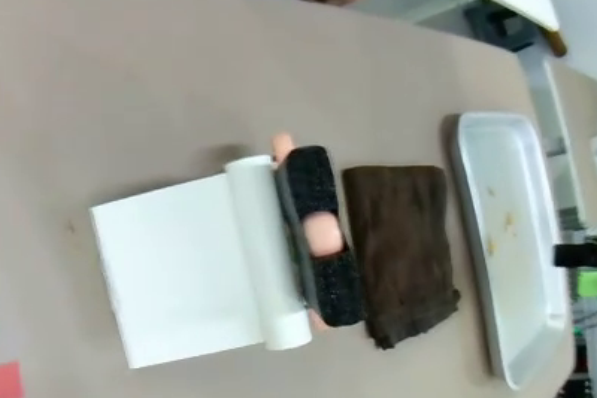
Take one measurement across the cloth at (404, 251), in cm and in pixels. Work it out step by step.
Real size ≈ 16.4 cm
Edges: (392, 168), (416, 335)
Apparent size = √((416 - 392)² + (335 - 168)²) = 169 px
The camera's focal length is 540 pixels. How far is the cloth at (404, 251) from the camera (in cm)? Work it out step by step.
Distance from the camera = focal length × real size / apparent size = 540 × 16.4 / 169 = 52.4 cm
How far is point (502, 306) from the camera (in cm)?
66.0
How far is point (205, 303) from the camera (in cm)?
31.4
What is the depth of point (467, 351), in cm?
59.5
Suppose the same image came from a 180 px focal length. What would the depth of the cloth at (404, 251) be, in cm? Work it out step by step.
Distance from the camera = focal length × real size / apparent size = 180 × 16.4 / 169 = 17.5 cm
